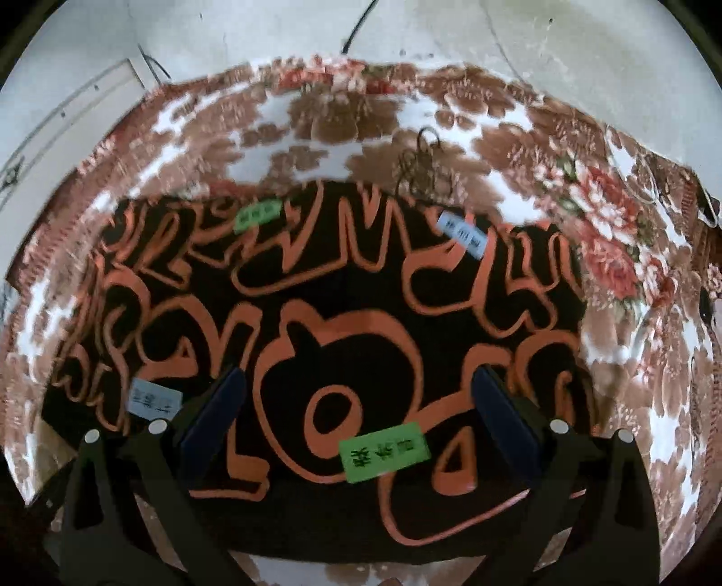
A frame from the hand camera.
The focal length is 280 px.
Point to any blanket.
(342, 126)
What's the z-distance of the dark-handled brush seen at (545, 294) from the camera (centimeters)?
I don't see the dark-handled brush anywhere in the frame.
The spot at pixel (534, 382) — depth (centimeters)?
That's 16.1 cm.
